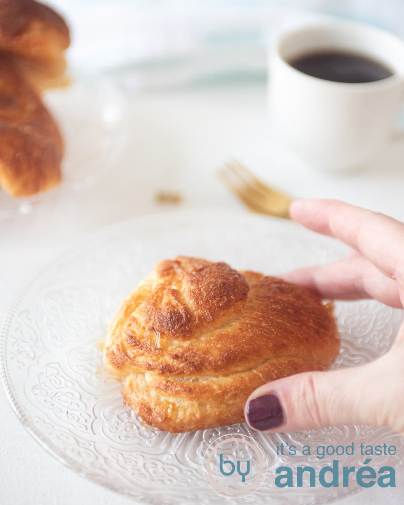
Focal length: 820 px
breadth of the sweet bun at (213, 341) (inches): 3.4
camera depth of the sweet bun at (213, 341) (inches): 11.9
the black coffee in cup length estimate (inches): 2.3
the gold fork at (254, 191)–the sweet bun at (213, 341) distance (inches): 6.5
